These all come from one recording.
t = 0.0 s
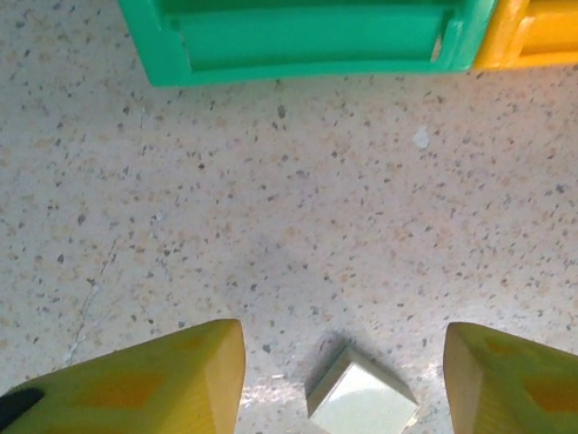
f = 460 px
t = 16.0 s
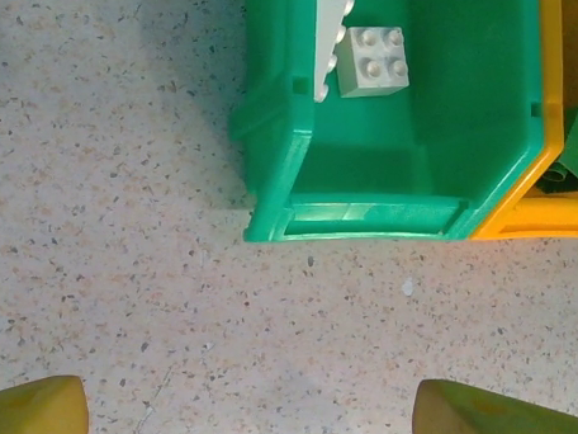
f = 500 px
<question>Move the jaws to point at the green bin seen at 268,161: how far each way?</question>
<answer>Right 0.7 centimeters, up 0.1 centimeters</answer>
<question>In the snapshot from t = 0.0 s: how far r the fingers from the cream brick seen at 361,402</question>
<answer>12.1 centimeters</answer>
